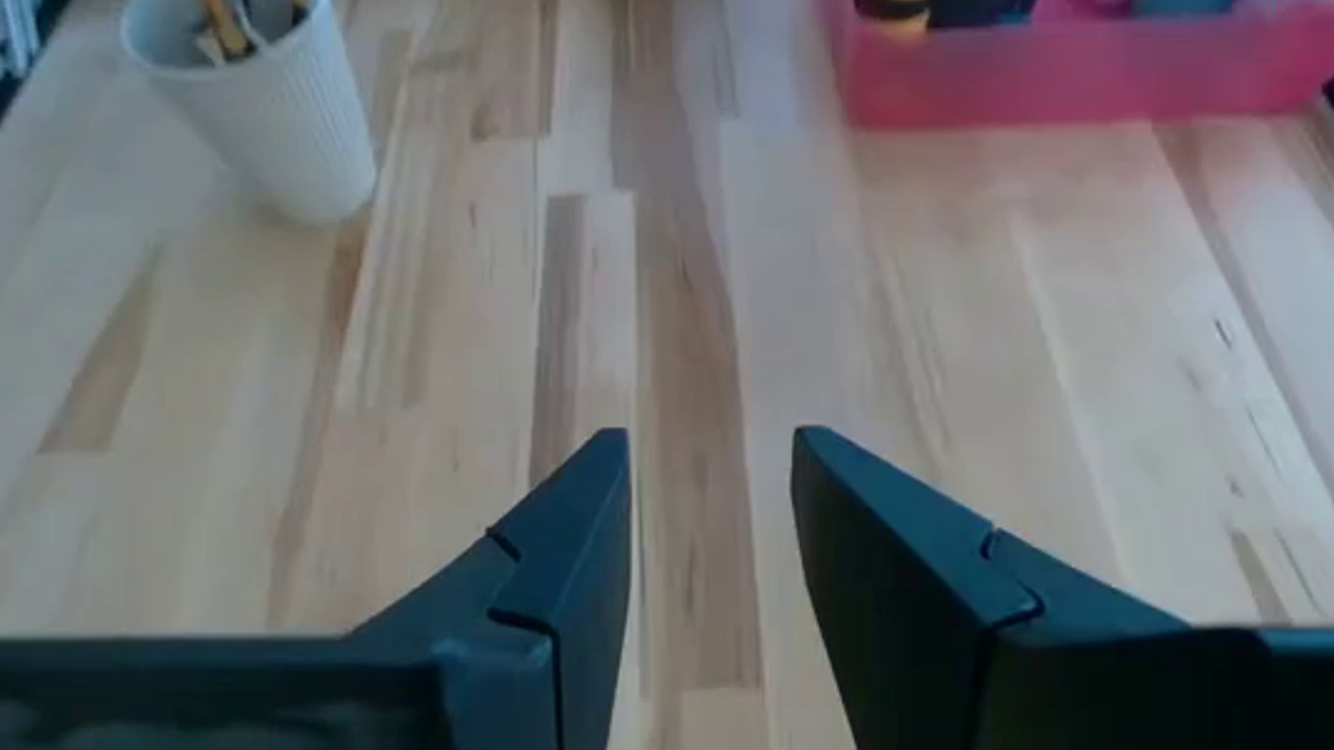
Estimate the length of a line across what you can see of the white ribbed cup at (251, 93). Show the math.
Actual size ≈ 6.8 cm
Opposite edges: (184, 113), (347, 66)
Size in the image = √((347 − 184)² + (113 − 66)²) = 170 px
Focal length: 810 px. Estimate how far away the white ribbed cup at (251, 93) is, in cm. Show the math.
Depth = focal length × actual size ÷ size in the image = 810 × 6.8 ÷ 170 = 32.4 cm
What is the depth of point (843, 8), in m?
0.394
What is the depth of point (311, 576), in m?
0.310
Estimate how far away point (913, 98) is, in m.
0.398
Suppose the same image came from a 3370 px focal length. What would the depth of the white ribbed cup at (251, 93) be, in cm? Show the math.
Depth = focal length × actual size ÷ size in the image = 3370 × 6.8 ÷ 170 = 134.8 cm
